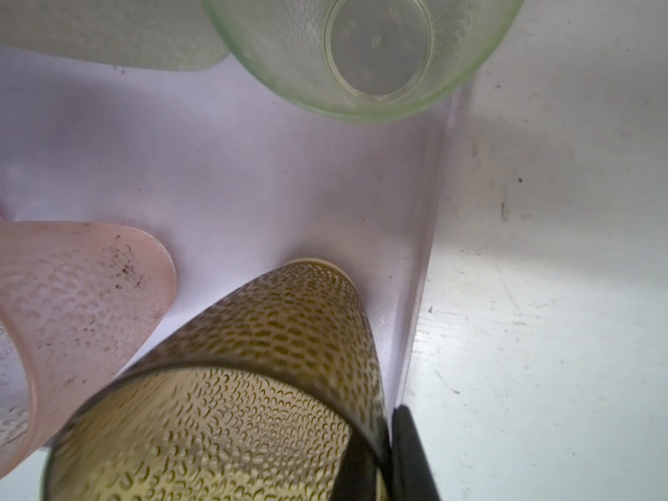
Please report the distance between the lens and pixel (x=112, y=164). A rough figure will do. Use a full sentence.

Measured from the camera, pixel (x=112, y=164) is 17 cm away.

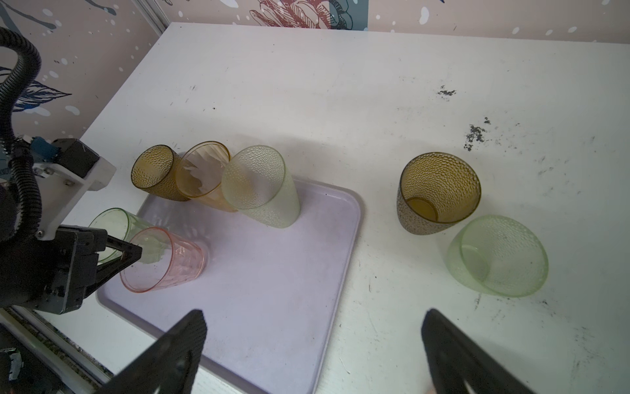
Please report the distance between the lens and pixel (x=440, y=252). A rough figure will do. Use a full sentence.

Measured from the camera, pixel (x=440, y=252) is 29 cm away.

